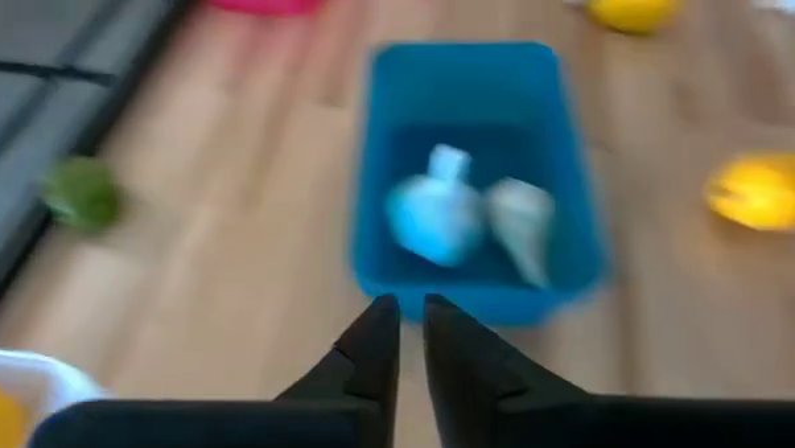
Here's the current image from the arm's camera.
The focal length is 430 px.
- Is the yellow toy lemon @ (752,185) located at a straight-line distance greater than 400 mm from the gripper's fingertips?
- Nope.
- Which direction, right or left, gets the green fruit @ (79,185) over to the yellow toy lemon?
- Right.
